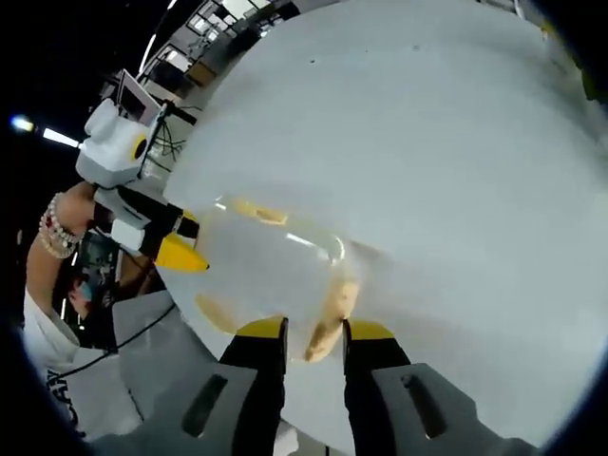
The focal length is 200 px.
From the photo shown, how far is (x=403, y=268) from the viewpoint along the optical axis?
0.548 ft

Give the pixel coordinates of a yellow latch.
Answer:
(328, 323)

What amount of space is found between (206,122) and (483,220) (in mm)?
713

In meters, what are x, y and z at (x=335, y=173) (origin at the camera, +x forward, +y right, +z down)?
(0.225, 0.029, -0.067)

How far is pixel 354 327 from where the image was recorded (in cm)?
10.2

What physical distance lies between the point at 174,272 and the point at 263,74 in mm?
556

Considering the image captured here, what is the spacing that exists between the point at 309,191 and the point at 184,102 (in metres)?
5.94

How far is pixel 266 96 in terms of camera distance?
14.12 inches

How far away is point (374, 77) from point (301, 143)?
0.529 ft

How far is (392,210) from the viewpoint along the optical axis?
0.602ft

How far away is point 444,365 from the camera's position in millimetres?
122

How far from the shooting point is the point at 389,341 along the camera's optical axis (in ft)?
0.27

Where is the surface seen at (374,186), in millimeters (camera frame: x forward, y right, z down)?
(198, 66, -46)

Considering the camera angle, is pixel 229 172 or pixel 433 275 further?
pixel 229 172

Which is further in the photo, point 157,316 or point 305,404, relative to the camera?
point 157,316

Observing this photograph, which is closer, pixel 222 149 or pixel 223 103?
pixel 222 149

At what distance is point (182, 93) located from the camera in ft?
11.34

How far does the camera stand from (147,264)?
0.94m
